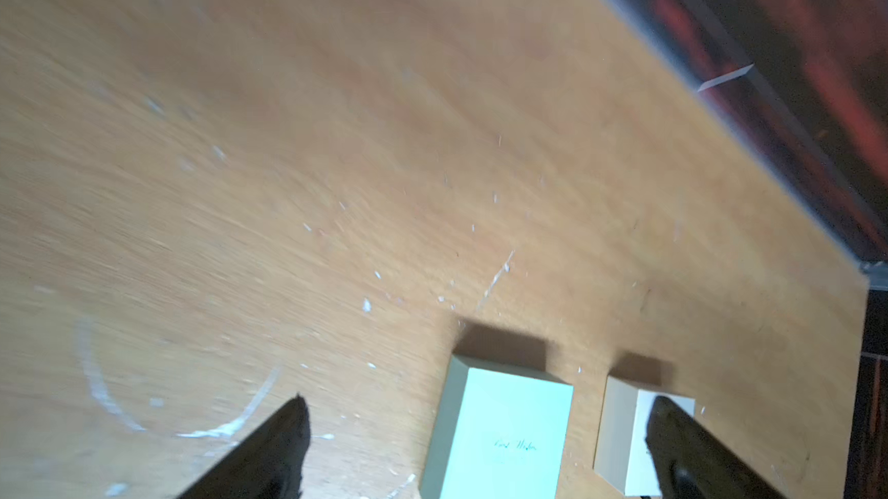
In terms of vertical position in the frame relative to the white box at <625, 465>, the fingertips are further up.
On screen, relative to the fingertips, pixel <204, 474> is lower.
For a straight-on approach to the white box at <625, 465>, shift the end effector 13 cm right and 22 cm down.
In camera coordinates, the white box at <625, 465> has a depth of 29 cm.
